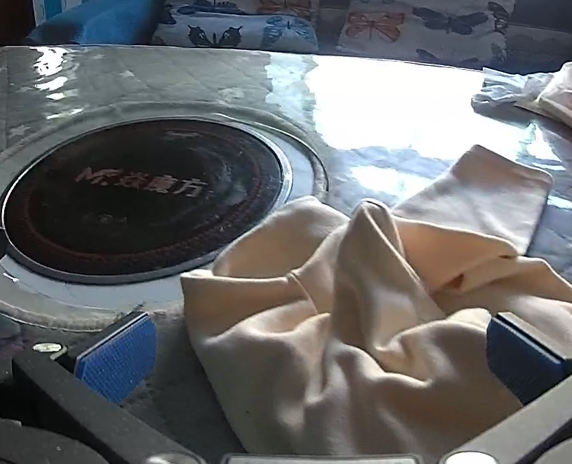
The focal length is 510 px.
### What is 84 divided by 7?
84 divided by 7 is 12.

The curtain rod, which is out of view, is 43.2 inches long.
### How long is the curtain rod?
The curtain rod is 43.2 inches long.

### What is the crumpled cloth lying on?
The crumpled cloth is lying on a shiny grey tabletop.

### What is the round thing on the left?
A dark round cooktop plate

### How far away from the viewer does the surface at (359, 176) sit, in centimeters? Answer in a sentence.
Its depth is about 38.5 centimetres.

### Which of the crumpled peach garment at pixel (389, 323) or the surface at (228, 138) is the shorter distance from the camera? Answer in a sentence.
The crumpled peach garment at pixel (389, 323) is closest.

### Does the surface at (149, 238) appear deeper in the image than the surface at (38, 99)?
Nope.

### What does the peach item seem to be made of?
It seems to be made of soft fabric.

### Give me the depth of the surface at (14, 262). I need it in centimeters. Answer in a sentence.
It's roughly 30.5 centimetres from the lens.

